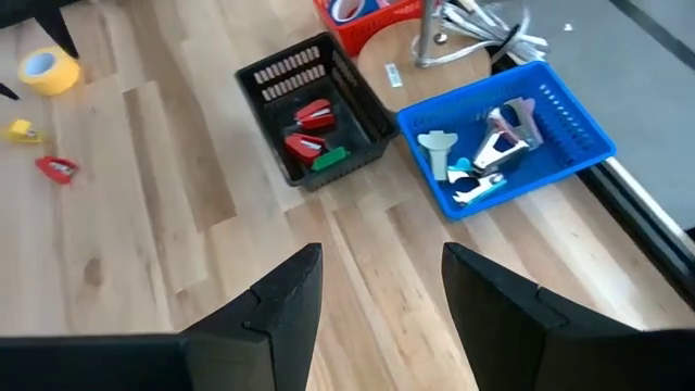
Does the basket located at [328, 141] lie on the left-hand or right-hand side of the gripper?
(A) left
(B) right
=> A
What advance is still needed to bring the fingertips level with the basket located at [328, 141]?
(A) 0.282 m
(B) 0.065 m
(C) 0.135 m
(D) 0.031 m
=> A
